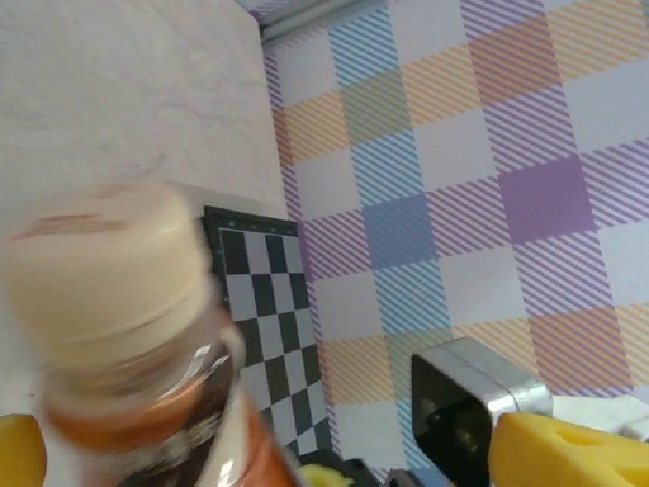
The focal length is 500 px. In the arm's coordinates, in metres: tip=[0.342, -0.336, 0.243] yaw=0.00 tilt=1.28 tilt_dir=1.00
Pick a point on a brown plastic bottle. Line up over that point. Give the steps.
Brown plastic bottle: pixel (156, 443)
Going straight down, the gripper lands at: (247, 443)
Gap right in the picture ≈ -0.018 m
Gap up in the picture ≈ -0.001 m
Picture right, in the arm's axes = (cos(yaw), sin(yaw)) = (cos(0.00), sin(0.00)) = (1.000, 0.000)
Picture up, in the arm's axes = (-sin(yaw), cos(yaw)) = (0.000, 1.000)
Move = gap right * picture right + gap up * picture up = -0.018 * (1.000, 0.000) + (-0.001) * (0.000, 1.000) = (-0.018, -0.001) m
Target = tip + move = (0.342, -0.336) + (-0.018, -0.001) = (0.324, -0.337) m
Distance to move = sqrt((-0.018)^2 + (-0.001)^2) = 0.018 m
Lined up already (within 0.02 m)? 0.018 < 0.02, so yes
